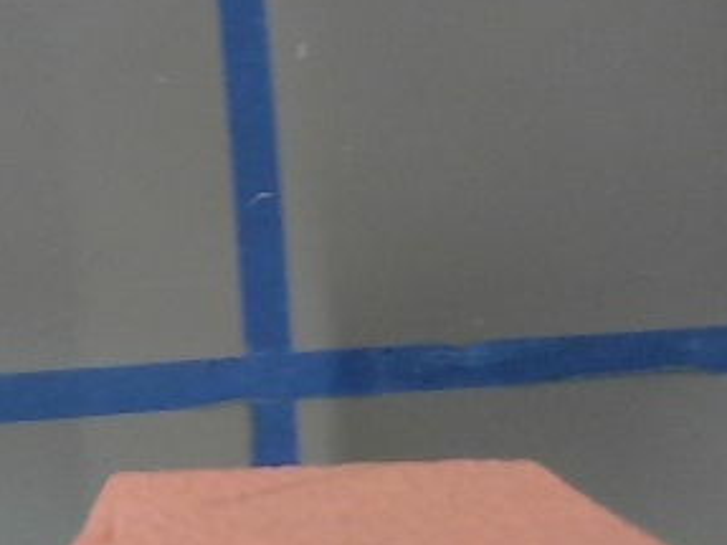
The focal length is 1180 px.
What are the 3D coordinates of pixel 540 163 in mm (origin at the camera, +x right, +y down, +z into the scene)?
(37, -23, 253)

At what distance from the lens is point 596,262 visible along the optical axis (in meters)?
0.253

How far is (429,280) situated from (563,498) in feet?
0.346

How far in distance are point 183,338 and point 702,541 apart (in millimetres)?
117

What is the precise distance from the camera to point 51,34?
242 mm

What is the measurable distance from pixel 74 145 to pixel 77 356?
0.144 feet

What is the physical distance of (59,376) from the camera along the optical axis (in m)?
0.238

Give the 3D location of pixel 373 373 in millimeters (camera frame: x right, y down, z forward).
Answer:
(2, 21, 246)

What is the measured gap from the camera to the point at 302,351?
0.245 metres

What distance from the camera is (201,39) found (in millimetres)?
246

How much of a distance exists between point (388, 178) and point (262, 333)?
4.2 centimetres

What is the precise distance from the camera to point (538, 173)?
0.253m

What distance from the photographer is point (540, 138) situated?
25.3 centimetres

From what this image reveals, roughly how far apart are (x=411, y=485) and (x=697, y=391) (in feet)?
0.391

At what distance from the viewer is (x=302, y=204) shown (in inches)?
9.70

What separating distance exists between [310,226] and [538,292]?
5.0 cm

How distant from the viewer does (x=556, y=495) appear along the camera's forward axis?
14.9cm

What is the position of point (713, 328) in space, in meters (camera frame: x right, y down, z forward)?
(0.073, 0.012, 0.255)
